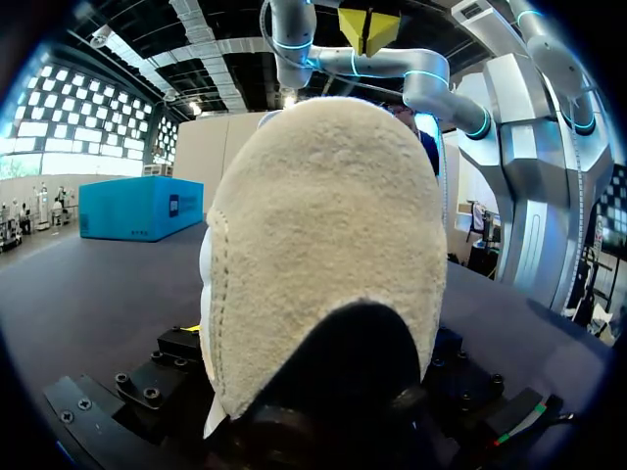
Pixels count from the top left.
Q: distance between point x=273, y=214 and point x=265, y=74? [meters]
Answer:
approx. 5.46 metres
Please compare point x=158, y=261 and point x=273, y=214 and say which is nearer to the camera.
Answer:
point x=273, y=214
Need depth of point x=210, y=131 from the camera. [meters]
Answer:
approx. 2.10 metres
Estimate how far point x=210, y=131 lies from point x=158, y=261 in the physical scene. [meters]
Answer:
approx. 2.53 metres
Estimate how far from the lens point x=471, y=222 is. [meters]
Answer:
approx. 2.24 metres
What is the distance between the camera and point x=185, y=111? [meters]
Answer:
approx. 4.38 metres
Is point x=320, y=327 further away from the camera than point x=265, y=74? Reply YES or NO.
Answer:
NO
